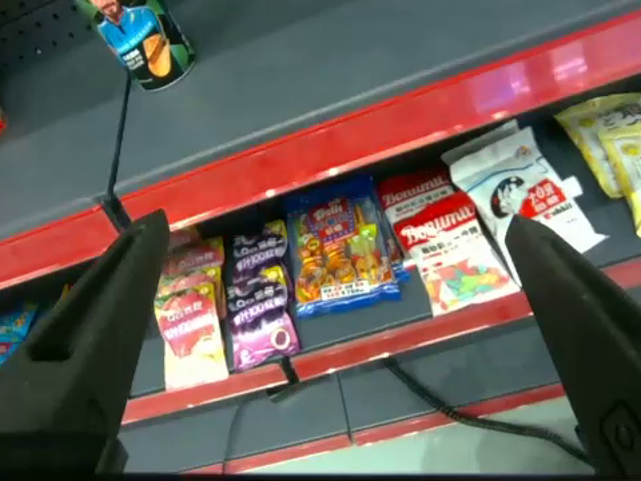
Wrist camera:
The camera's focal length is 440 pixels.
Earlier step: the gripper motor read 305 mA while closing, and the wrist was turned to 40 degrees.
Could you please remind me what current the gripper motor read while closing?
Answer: 305 mA
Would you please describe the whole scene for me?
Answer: The photo shows dark grey store-style shelves with red edges, seen at a tilt between two black gripper fingers. Colourful bags of snacks or candy are lined up on one shelf, and a can stands on the shelf above. Black cables run along parts of the shelving.
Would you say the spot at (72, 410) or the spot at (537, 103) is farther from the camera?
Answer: spot at (537, 103)
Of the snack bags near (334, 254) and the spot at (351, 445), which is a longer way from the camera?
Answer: spot at (351, 445)
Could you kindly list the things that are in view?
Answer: Grey shelves with red edges, several colourful snack bags, a can, black cables and two black gripper fingers are in view.
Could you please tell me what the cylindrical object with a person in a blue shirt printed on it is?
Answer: A can
